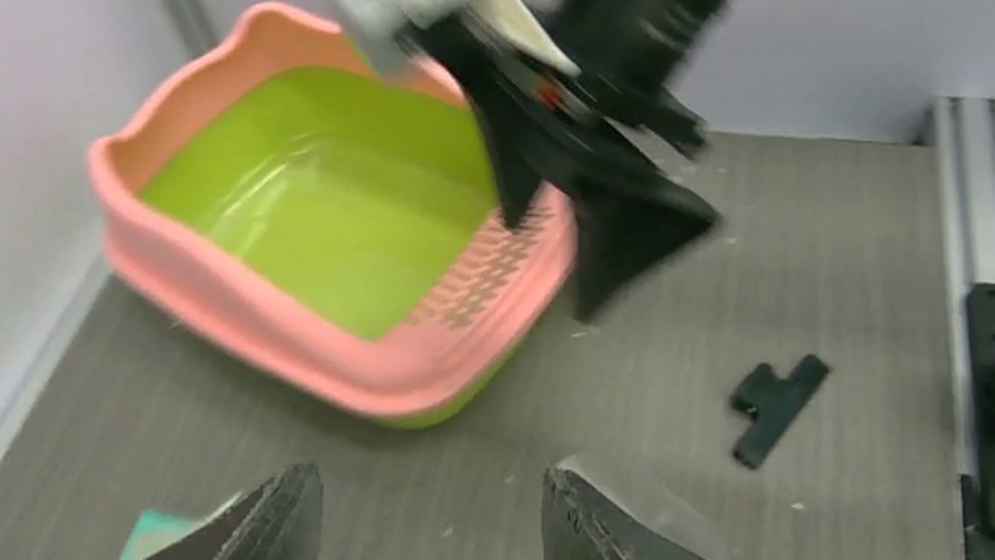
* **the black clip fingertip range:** 0.435 m.
